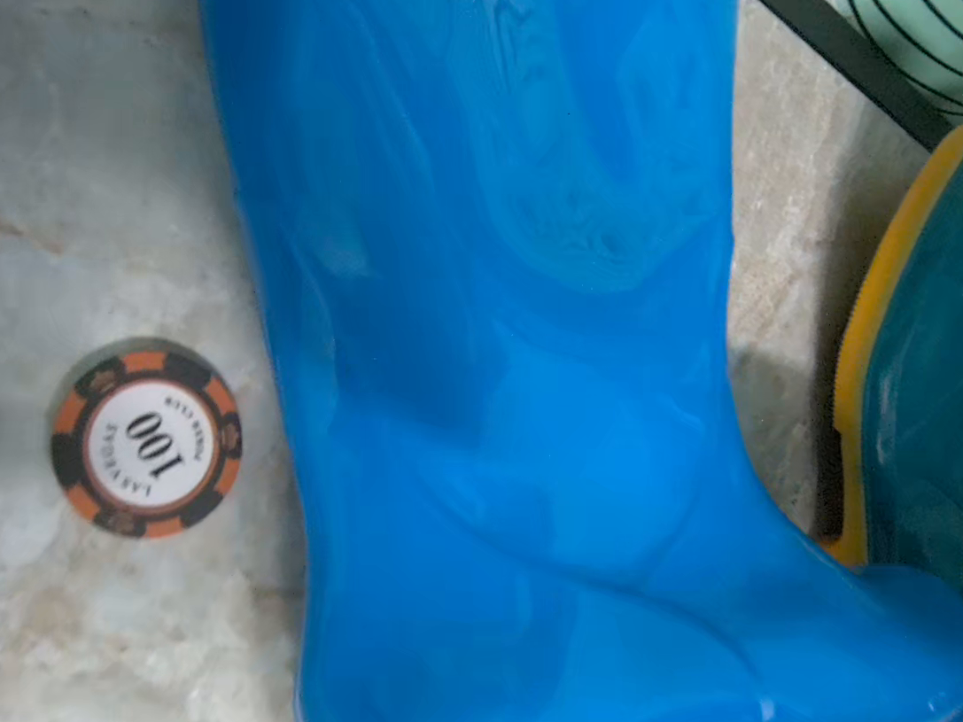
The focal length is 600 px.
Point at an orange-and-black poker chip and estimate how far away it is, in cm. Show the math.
Position in the image: (147, 445)
Opposite edges: (101, 360), (193, 525)
Apparent size = sqrt((193 - 101)**2 + (525 - 360)**2) = 189 px
Real size ~ 4.1 cm
Distance from the camera = focal length * real size / apparent size = 600 * 4.1 / 189 = 13.0 cm
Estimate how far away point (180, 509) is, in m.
0.141
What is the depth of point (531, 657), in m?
0.127
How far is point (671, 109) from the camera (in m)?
0.152
